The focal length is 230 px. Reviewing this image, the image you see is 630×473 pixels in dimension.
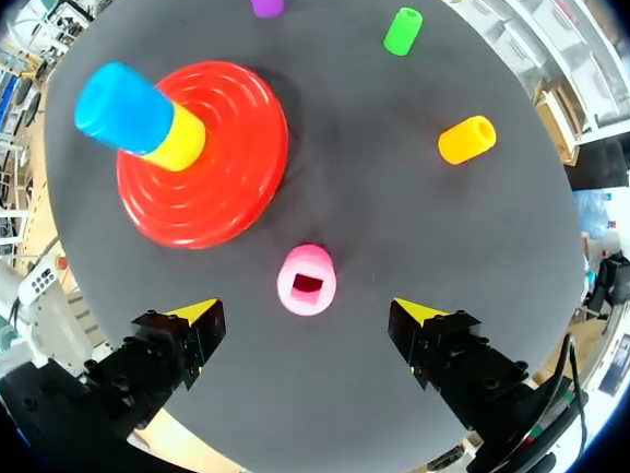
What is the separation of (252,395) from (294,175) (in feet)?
0.759

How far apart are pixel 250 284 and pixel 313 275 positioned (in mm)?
83

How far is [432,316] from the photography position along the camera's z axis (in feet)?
0.280

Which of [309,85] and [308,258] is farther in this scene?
[309,85]

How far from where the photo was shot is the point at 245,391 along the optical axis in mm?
201

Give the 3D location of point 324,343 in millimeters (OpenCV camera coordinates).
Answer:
(9, 97, 194)

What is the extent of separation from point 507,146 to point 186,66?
0.371 m

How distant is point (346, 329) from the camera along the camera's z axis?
0.632ft

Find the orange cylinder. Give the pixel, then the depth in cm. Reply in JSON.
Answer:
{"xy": [465, 140], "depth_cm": 14.3}

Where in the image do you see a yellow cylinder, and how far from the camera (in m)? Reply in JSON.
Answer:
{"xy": [180, 143], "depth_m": 0.130}

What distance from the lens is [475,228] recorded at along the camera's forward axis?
0.610 feet

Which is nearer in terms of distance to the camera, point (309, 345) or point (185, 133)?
point (185, 133)

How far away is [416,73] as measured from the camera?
0.174 m

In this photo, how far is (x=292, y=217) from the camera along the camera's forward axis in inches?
7.28

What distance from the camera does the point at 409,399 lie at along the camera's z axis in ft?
0.667

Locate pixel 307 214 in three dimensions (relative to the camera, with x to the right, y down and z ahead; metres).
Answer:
(-0.006, -0.017, 0.185)

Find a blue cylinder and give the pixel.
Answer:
(122, 107)

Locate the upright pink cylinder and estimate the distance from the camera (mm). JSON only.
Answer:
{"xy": [306, 280], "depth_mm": 135}

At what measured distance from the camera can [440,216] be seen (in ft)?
0.608

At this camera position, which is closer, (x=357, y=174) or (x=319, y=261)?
(x=319, y=261)

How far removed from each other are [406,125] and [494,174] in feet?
0.364
